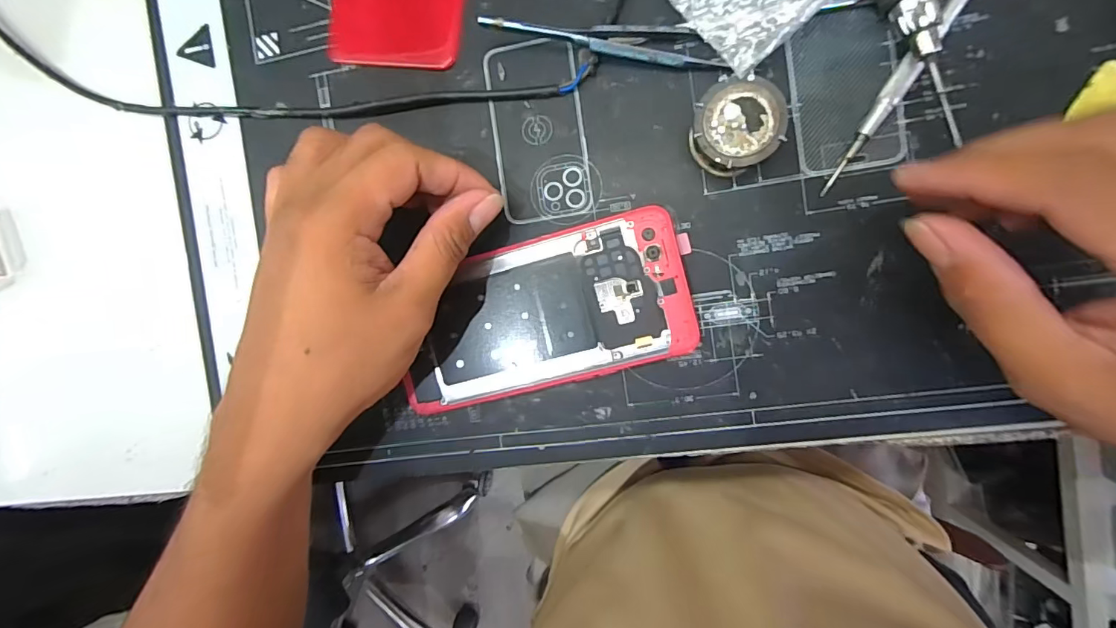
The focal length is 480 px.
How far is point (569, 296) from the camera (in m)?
0.24
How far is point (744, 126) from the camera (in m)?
0.21
